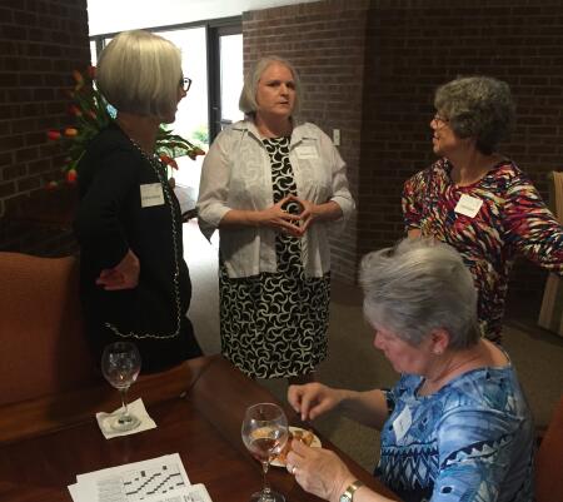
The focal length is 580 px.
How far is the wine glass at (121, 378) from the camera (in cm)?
132.8
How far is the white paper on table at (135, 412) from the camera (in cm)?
131.8
